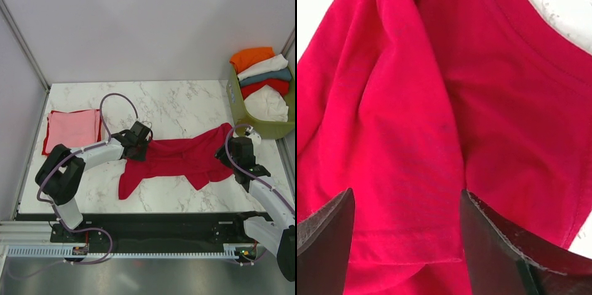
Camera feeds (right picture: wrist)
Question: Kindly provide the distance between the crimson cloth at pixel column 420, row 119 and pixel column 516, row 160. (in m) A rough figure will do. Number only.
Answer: 0.07

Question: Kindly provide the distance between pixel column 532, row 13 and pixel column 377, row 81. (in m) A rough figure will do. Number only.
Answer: 0.10

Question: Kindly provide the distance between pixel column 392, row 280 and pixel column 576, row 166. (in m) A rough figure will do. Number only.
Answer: 0.14

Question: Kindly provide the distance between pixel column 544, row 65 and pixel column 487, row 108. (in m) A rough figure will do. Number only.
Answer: 0.04

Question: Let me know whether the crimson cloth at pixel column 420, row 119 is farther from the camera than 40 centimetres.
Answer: No.

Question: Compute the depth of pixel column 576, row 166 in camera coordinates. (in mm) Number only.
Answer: 189

